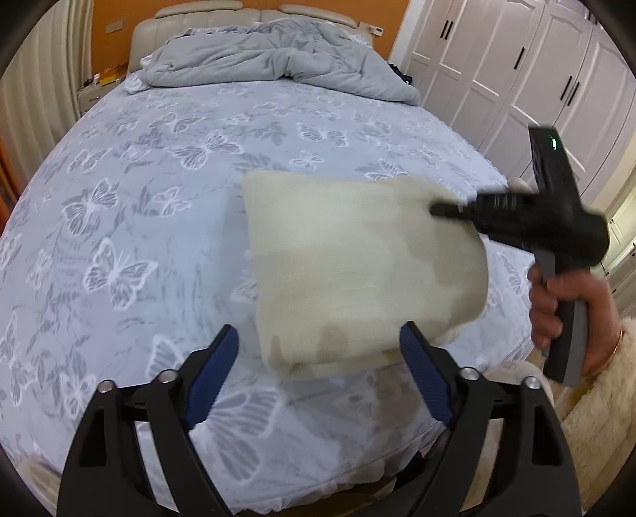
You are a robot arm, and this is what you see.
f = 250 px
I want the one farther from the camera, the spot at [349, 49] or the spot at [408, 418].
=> The spot at [349, 49]
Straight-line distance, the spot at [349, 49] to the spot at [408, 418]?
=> 1771 millimetres
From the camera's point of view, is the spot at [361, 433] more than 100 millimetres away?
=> Yes
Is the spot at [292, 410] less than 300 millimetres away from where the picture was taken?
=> Yes
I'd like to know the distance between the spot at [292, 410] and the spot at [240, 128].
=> 565 millimetres
